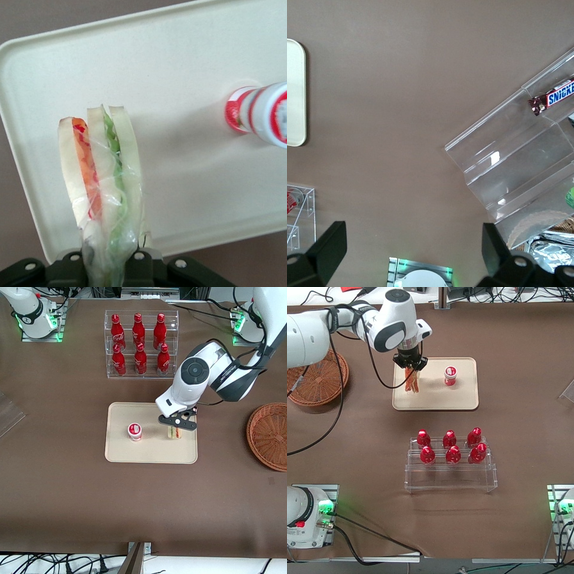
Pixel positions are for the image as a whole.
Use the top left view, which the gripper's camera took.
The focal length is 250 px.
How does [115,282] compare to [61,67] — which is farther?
[61,67]

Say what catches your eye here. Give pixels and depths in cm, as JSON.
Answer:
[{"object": "tray", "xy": [178, 71], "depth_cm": 26.3}, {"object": "sandwich", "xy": [101, 186], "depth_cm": 14.2}]

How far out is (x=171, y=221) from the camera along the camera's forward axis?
293 millimetres

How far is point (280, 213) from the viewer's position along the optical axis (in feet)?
1.00

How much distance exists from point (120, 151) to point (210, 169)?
15.7 cm

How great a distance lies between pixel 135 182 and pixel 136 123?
0.416 feet

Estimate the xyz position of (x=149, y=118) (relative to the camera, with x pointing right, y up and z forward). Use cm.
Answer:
(0.6, 2.7, 26.8)

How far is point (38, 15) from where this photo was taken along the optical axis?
242mm

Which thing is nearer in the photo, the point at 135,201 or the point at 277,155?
the point at 135,201

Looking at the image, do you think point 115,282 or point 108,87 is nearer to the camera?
point 115,282

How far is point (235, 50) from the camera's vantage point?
26.5 cm

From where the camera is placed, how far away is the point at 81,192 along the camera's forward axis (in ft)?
0.47

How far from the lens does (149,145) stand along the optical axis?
10.78 inches

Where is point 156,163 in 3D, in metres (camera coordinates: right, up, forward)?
(0.014, -0.022, 0.278)

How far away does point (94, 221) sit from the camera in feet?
0.43

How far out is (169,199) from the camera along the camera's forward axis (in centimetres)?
28.8

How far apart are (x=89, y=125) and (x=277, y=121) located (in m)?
0.14

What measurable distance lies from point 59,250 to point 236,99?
0.847ft
